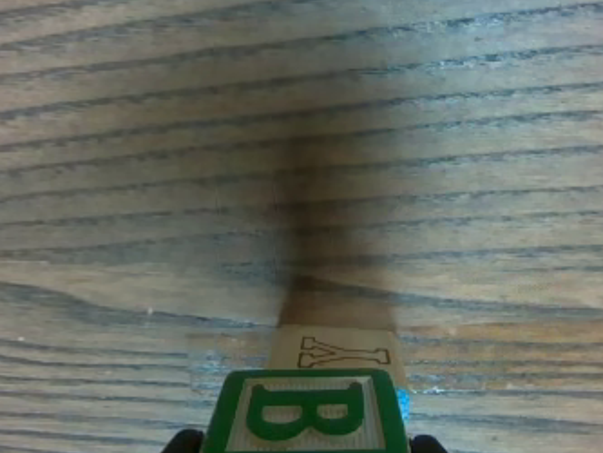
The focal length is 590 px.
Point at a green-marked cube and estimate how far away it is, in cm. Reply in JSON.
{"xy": [296, 415], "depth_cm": 9.1}
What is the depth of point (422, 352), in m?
0.15
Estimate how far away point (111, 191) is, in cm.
13.9
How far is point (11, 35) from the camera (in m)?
0.13
